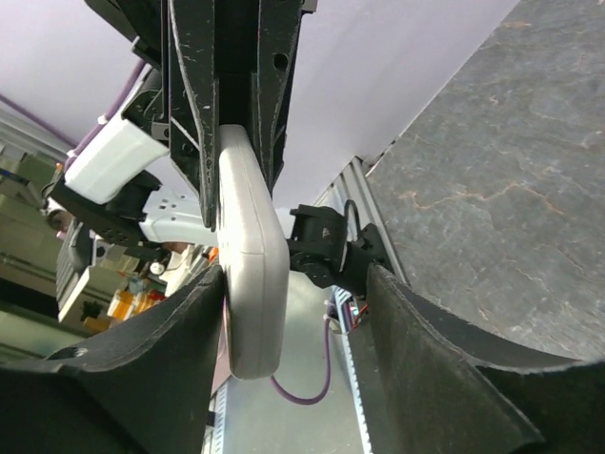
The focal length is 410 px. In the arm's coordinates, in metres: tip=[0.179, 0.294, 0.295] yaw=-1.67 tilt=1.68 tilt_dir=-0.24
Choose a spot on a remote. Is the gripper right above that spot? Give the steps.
Remote: at (252, 255)
Where the gripper would land: right of the image
Error right in the image ≈ 0.018 m (measured in the arm's xy plane; from this camera angle, the point appears left of the landing spot)
Error up in the image ≈ -0.022 m
Image right, in the arm's axes = (cos(yaw), sin(yaw)) = (cos(-1.67), sin(-1.67)) = (-0.099, -0.995)
Image up, in the arm's axes = (-sin(yaw), cos(yaw)) = (0.995, -0.099)
Move = error right × image right + error up × image up = 0.018 × (-0.099, -0.995) + (-0.022) × (0.995, -0.099) = (-0.024, -0.016) m
Goal = tip + move = (0.179, 0.294) + (-0.024, -0.016) = (0.155, 0.278) m
Length of the move = √((-0.024)² + (-0.016)²) = 0.029 m
Lined up (within 0.02 m)? 0.029 ≥ 0.02, so no
